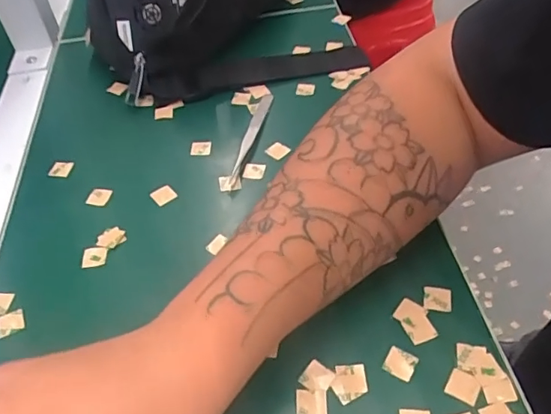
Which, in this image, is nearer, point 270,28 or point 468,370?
point 468,370

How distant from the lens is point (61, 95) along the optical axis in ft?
1.562

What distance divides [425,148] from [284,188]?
3.30 inches

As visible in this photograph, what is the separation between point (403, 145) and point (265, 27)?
313 mm

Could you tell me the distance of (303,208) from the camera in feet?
0.874

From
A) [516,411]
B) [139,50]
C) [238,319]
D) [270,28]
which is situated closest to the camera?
[238,319]

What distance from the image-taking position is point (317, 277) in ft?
0.841

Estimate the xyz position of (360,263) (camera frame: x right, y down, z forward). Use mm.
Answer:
(46, 31, 276)

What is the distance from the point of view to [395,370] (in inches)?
10.76

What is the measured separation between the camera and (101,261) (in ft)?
1.101

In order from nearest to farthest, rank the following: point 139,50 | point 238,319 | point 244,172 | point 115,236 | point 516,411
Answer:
point 238,319 → point 516,411 → point 115,236 → point 244,172 → point 139,50

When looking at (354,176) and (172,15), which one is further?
(172,15)

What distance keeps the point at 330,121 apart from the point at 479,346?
152 mm

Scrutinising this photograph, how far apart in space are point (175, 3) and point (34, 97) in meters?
0.182

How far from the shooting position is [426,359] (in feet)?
0.908

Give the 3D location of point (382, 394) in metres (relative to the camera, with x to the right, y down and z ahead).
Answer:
(0.056, 0.097, 0.265)

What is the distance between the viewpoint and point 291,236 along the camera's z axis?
0.257 meters

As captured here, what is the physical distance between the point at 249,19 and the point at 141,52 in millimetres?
133

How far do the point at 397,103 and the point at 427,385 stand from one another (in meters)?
0.157

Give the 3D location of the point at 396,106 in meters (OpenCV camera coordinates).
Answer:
(0.071, -0.059, 0.298)

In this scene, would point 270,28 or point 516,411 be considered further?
point 270,28

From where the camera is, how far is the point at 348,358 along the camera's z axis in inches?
11.00

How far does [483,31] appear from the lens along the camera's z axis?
29.6cm
